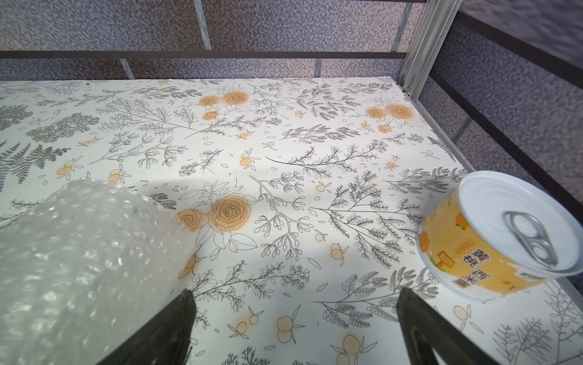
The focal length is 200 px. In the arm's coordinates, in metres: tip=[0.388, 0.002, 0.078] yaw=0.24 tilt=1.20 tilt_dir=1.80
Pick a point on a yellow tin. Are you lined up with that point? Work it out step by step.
Yellow tin: at (492, 234)
Where the gripper would land if lowered vertically: (292, 328)
Gap right in the picture ≈ 0.128 m
Gap up in the picture ≈ 0.041 m
Picture right, in the arm's axes = (cos(yaw), sin(yaw)) = (cos(0.24), sin(0.24)) = (0.971, 0.238)
Picture up, in the arm's axes = (-sin(yaw), cos(yaw)) = (-0.238, 0.971)
Move = gap right × picture right + gap up × picture up = 0.128 × (0.971, 0.238) + 0.041 × (-0.238, 0.971) = (0.115, 0.070) m
New position = tip + move = (0.388, 0.002) + (0.115, 0.070) = (0.503, 0.072) m
Distance to move = √(0.115² + 0.070²) = 0.135 m
Lined up (within 0.02 m)? 0.135 ≥ 0.02, so no
